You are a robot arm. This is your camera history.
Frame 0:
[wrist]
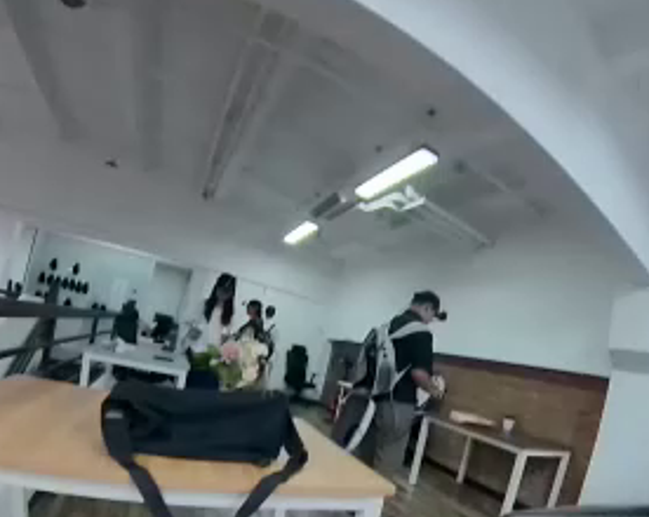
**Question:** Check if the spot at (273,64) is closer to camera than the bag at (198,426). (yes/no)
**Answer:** No

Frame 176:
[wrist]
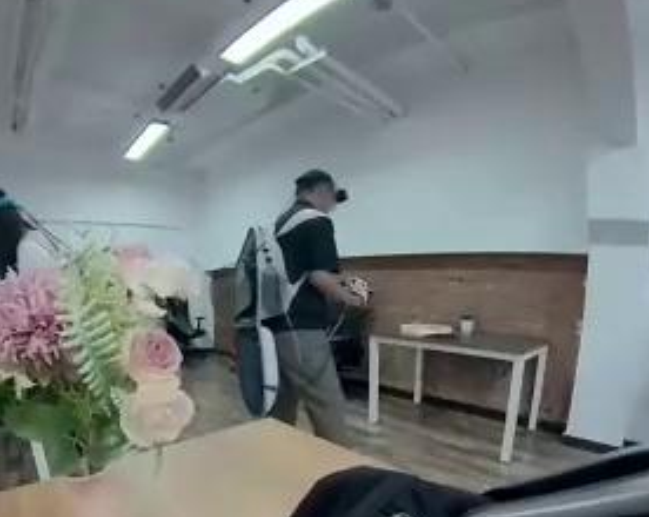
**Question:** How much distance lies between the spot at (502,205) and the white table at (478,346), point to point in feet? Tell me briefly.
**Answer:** It's about 4.0 ft.

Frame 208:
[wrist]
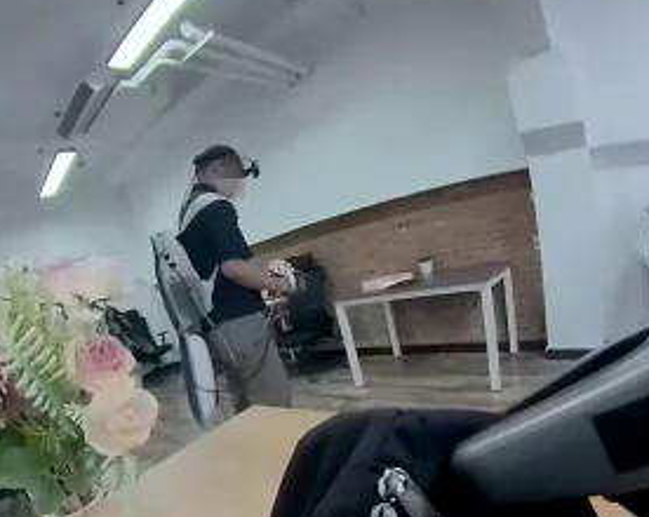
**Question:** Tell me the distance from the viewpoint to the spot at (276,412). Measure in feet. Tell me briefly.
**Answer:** 2.1 ft from the camera.

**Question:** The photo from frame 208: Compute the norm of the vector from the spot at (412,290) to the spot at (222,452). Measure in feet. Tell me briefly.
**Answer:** About 6.7 ft, straight-line.

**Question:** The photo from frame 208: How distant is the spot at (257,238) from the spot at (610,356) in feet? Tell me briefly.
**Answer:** roughly 12.9 ft

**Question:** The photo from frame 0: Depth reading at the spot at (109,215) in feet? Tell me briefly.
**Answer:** 20.1 ft from the camera.

